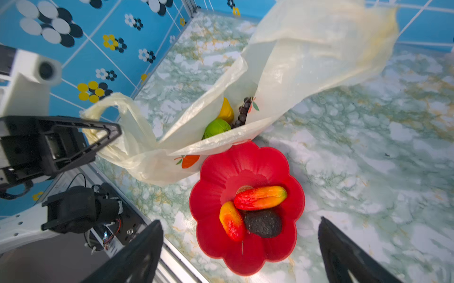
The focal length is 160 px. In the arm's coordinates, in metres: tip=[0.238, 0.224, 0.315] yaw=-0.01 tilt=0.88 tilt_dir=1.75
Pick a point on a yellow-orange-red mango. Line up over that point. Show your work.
Yellow-orange-red mango: pixel (257, 198)
Where the gripper would land: (265, 213)
Error right in the image: about -0.015 m
Error up in the image: about 0.027 m
Image right, in the arm's axes = (cos(yaw), sin(yaw)) = (cos(-0.01), sin(-0.01)) = (1.000, -0.010)
Image up, in the arm's axes = (-sin(yaw), cos(yaw)) = (0.010, 1.000)
Move = error right * image right + error up * image up = -0.015 * (1.000, -0.010) + 0.027 * (0.010, 1.000) = (-0.015, 0.027) m
Target = tip + move = (0.238, 0.224) + (-0.015, 0.027) = (0.223, 0.251) m
Distance to move = sqrt((-0.015)^2 + 0.027^2) = 0.031 m
Lined up before the move (within 0.02 m)? 0.031 >= 0.02, so no
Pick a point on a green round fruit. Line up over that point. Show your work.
Green round fruit: pixel (218, 126)
Where the gripper would land: (265, 213)
Error right in the image: about -0.094 m
Error up in the image: about 0.176 m
Image right, in the arm's axes = (cos(yaw), sin(yaw)) = (cos(-0.01), sin(-0.01)) = (1.000, -0.010)
Image up, in the arm's axes = (-sin(yaw), cos(yaw)) = (0.010, 1.000)
Move = error right * image right + error up * image up = -0.094 * (1.000, -0.010) + 0.176 * (0.010, 1.000) = (-0.092, 0.177) m
Target = tip + move = (0.238, 0.224) + (-0.092, 0.177) = (0.146, 0.401) m
Distance to move = sqrt((-0.092)^2 + 0.177^2) = 0.199 m
Lined up before the move (within 0.02 m)? 0.199 >= 0.02, so no
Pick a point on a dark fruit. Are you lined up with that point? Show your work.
Dark fruit: pixel (262, 221)
Where the gripper would land: (265, 213)
Error right in the image: about -0.007 m
Error up in the image: about -0.013 m
Image right, in the arm's axes = (cos(yaw), sin(yaw)) = (cos(-0.01), sin(-0.01)) = (1.000, -0.010)
Image up, in the arm's axes = (-sin(yaw), cos(yaw)) = (0.010, 1.000)
Move = error right * image right + error up * image up = -0.007 * (1.000, -0.010) + (-0.013) * (0.010, 1.000) = (-0.007, -0.013) m
Target = tip + move = (0.238, 0.224) + (-0.007, -0.013) = (0.231, 0.211) m
Distance to move = sqrt((-0.007)^2 + (-0.013)^2) = 0.015 m
Lined up (within 0.02 m)? 0.015 < 0.02, so yes
